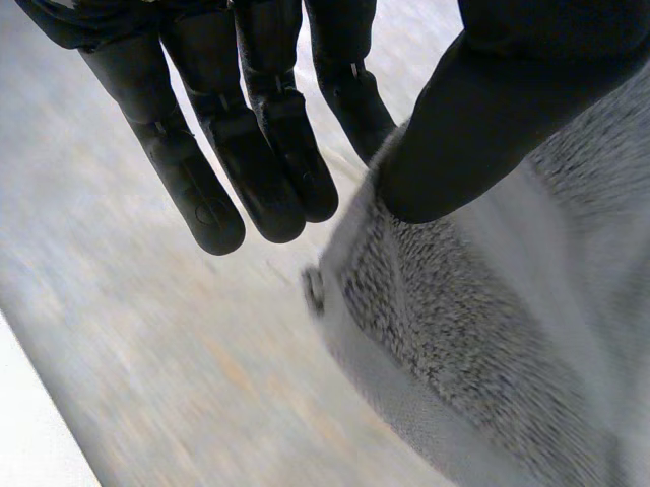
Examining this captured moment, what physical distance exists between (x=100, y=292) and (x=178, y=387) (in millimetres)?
213

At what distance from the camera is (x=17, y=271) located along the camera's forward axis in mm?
672

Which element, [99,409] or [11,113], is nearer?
[99,409]

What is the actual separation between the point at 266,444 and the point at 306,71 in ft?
2.135

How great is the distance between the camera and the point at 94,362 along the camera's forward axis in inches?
23.33

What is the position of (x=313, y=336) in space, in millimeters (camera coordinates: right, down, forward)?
(-18, 127, 564)

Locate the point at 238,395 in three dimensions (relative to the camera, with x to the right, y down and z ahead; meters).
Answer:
(-0.121, 0.204, 0.547)

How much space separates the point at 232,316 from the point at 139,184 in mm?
313

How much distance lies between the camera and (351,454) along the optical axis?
499mm

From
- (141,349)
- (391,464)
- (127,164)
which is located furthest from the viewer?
(127,164)

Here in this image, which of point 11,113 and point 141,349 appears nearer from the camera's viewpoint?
point 141,349

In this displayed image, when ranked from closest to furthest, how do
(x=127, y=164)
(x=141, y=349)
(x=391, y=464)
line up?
(x=391, y=464), (x=141, y=349), (x=127, y=164)

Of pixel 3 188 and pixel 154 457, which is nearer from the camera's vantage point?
pixel 154 457

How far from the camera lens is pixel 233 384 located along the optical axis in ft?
1.816

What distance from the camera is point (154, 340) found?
0.593 m

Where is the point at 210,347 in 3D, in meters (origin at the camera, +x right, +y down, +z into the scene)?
(-0.167, 0.146, 0.578)

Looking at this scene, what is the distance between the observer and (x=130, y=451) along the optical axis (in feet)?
1.760

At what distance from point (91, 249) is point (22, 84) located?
0.461 meters

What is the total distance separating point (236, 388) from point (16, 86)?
2.659ft

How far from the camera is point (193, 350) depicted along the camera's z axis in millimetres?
580

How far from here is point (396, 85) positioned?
0.721m

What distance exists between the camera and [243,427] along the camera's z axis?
0.529m

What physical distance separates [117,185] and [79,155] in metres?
0.116
